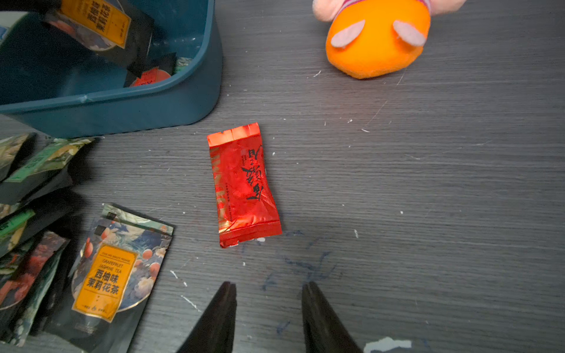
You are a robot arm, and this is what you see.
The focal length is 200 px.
Question: what depth is the red bag at pixel (242, 184) at
[inches] Just the number.
Answer: 7.0

Question: So is the red bag at pixel (242, 184) left of the fingers, or right of them?
Answer: left

